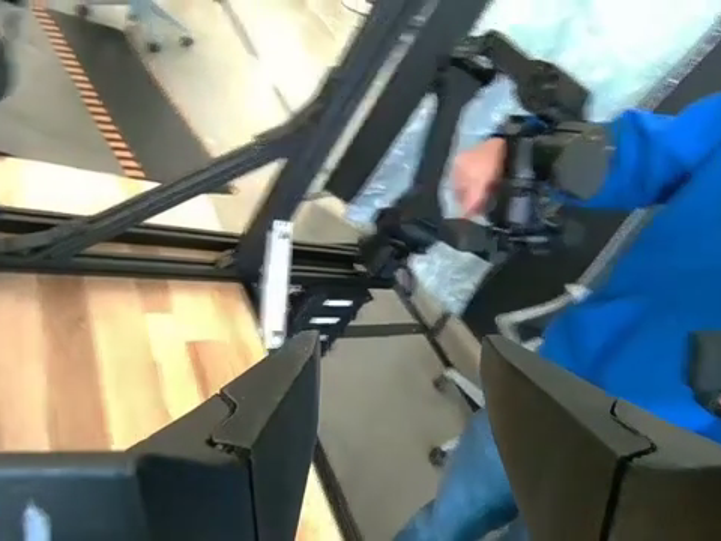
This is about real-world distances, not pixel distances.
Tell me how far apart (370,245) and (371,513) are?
114.2cm

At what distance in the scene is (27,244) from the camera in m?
0.492

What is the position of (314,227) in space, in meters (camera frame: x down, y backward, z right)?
(-0.244, -2.787, -0.260)

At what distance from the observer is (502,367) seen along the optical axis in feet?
0.305

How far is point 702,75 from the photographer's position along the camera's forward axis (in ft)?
5.892

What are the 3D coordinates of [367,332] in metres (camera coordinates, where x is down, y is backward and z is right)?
(0.295, -2.303, 0.033)

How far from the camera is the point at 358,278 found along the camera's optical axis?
79.8cm

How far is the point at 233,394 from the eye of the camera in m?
0.074

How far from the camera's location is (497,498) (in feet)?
3.018

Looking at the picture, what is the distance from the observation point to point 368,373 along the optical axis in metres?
2.096

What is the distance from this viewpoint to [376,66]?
483 millimetres

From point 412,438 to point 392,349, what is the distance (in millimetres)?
474

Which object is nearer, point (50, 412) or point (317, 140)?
point (50, 412)

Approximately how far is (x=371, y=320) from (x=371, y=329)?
0.063 meters

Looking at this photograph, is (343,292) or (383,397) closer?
(343,292)

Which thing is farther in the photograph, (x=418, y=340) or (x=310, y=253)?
(x=418, y=340)

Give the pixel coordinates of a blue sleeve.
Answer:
(648,157)

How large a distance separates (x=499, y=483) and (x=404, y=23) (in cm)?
81.0
